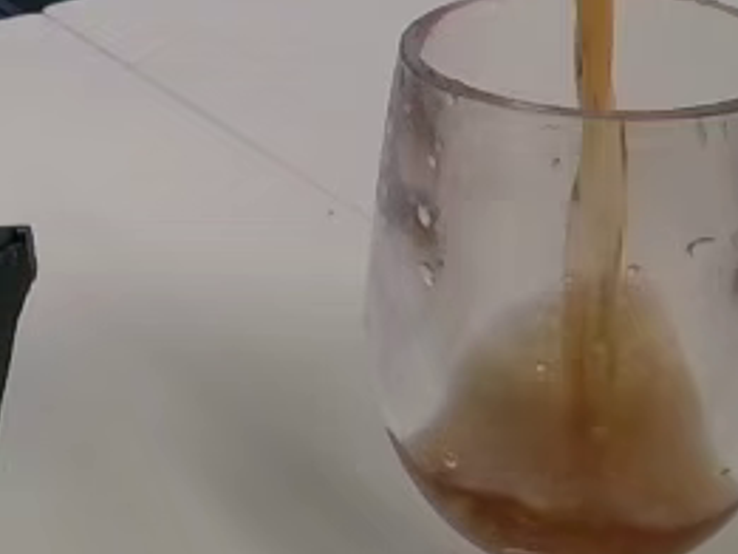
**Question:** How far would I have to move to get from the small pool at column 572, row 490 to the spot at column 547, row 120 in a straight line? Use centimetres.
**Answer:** Approximately 5.8cm.

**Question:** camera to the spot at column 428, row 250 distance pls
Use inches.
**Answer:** Approximately 6.7in.

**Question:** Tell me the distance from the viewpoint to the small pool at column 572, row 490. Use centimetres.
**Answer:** Approximately 17.3cm.

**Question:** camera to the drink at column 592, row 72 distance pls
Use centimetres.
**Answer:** Approximately 17.3cm.

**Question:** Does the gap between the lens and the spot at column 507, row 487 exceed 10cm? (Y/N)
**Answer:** Y.

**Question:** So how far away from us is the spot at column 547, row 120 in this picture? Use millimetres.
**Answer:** Approximately 150mm.

